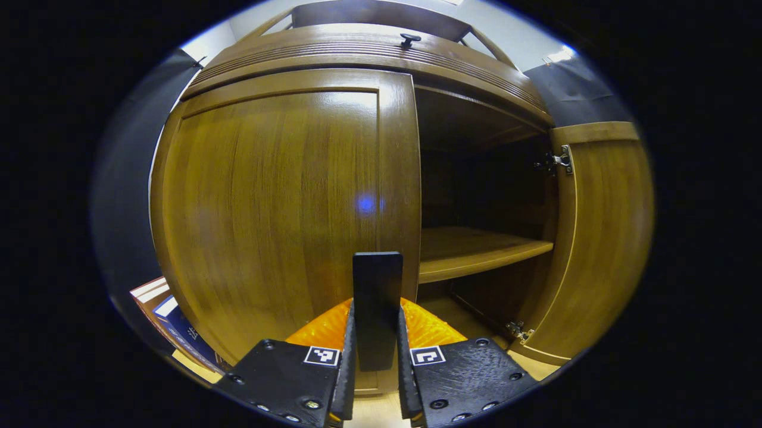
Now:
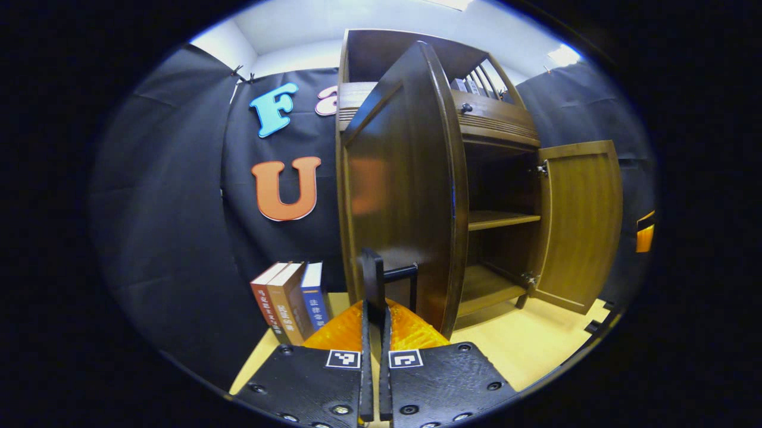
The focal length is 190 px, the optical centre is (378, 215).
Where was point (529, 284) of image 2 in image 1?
[516, 338]
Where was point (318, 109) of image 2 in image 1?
hidden
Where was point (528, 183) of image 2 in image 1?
[540, 187]
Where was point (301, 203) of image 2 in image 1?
hidden
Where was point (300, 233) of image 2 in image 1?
hidden
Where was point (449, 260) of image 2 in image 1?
moved
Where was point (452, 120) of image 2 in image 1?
moved
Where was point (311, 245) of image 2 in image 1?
hidden
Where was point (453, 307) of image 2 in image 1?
on the gripper
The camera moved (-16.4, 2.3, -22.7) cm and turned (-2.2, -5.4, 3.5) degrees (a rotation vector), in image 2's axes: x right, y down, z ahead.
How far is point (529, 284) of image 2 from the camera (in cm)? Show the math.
Match in image 1: (516, 338)
Lens distortion: too large to triangulate
Depth by eye ≈ 42.9 cm
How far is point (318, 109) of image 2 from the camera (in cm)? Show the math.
Match in image 1: hidden, so can't triangulate
Depth by eye ≈ 73.9 cm
